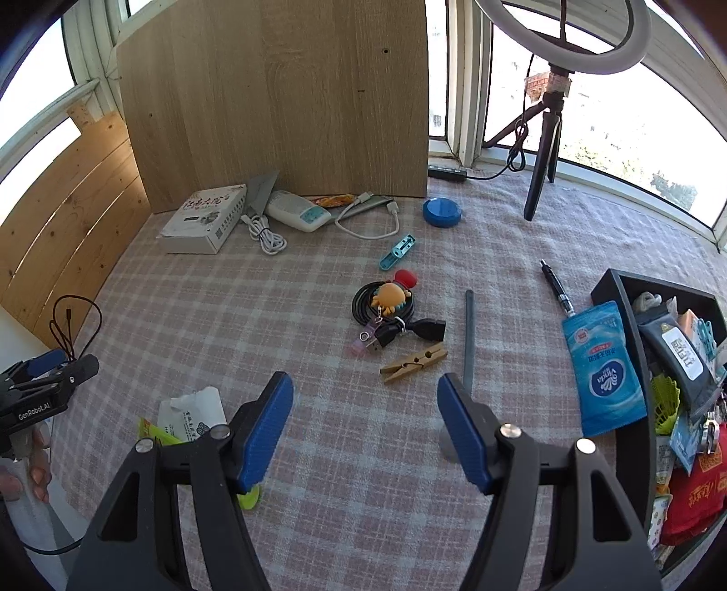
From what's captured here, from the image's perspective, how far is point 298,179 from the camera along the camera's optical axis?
367 millimetres

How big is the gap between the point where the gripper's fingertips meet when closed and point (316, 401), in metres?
0.108

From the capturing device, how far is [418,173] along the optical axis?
0.333 metres

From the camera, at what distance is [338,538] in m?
0.153

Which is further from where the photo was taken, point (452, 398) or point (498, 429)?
point (452, 398)

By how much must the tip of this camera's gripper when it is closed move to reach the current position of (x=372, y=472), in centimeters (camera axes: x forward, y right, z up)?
(5.3, 0.5, -9.0)

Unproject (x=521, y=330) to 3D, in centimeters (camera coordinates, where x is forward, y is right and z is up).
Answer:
(23.5, 14.8, -2.6)

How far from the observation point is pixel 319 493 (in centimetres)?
17.5

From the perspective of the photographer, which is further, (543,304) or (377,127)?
(377,127)

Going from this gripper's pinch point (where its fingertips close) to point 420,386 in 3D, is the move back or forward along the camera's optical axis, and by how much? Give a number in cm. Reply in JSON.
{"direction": "forward", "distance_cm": 8.9}

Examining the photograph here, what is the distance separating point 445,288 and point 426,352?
0.250ft

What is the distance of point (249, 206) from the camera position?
34.5cm

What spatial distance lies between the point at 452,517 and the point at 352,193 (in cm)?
38.8

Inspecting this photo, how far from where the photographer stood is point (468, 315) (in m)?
0.249

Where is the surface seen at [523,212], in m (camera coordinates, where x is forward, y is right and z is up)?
(0.324, 0.217, 0.125)

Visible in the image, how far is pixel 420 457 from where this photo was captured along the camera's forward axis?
0.608 feet

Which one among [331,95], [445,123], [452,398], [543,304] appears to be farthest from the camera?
[445,123]

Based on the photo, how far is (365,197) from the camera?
13.84 inches

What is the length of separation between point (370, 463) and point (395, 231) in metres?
0.245

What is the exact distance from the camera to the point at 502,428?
0.073 meters

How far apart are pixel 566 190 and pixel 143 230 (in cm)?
79.3

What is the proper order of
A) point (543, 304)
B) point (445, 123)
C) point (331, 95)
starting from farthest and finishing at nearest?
point (445, 123)
point (331, 95)
point (543, 304)

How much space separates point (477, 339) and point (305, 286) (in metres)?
0.178

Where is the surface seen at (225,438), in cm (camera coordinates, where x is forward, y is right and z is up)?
(7.0, -4.2, -4.1)

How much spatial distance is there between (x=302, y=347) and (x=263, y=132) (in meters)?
0.299

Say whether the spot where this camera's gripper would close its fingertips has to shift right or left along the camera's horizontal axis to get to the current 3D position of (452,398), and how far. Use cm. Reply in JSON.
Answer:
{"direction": "right", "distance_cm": 3.1}

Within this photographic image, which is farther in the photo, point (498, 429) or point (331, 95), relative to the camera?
point (331, 95)
